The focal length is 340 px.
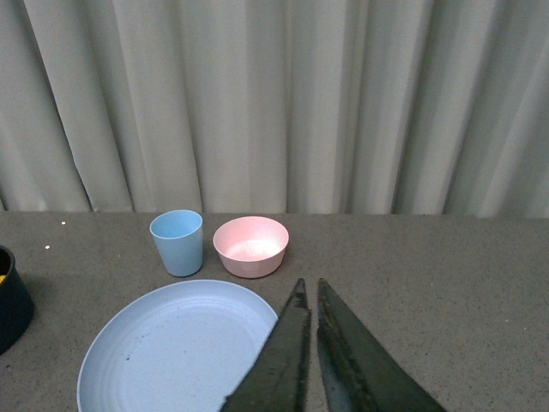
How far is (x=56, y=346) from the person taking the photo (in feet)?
1.398

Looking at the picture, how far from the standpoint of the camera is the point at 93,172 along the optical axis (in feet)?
2.124

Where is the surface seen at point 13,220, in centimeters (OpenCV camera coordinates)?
(-53.1, 2.1, 68.6)

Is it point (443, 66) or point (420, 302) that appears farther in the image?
point (443, 66)

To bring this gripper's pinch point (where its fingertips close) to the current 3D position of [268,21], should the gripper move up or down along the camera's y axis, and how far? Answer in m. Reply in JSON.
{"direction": "up", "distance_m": 0.316}

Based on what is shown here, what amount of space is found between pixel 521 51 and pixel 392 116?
22.0 cm

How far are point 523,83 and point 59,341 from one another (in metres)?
0.795

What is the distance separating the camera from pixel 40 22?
0.501m

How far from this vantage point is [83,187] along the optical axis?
2.268 ft

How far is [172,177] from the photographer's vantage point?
0.659 meters

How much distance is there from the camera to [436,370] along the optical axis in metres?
0.393

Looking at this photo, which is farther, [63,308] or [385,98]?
[385,98]

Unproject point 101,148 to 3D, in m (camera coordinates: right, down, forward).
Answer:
(-0.317, -0.112, 0.622)

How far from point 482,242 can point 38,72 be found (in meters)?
0.824

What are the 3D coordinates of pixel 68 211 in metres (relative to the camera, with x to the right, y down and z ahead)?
(-0.436, 0.003, 0.715)

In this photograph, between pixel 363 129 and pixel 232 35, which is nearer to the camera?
pixel 232 35

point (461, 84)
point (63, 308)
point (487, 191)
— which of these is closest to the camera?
point (63, 308)

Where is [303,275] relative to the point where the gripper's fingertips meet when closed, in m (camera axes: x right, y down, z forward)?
(0.037, 0.080, 0.437)

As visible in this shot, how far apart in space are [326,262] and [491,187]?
37.1cm

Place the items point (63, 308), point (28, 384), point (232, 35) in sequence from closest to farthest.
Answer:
point (28, 384), point (63, 308), point (232, 35)

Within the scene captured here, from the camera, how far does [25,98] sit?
576mm

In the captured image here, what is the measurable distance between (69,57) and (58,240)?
0.318 m

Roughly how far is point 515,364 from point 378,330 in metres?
0.157

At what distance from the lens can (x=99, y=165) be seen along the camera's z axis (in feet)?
2.097

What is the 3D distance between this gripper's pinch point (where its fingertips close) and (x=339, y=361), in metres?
0.025

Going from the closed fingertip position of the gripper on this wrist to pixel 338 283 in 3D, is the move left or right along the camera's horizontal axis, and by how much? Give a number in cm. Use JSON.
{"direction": "right", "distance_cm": 8.9}

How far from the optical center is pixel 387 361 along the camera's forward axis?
6.7cm
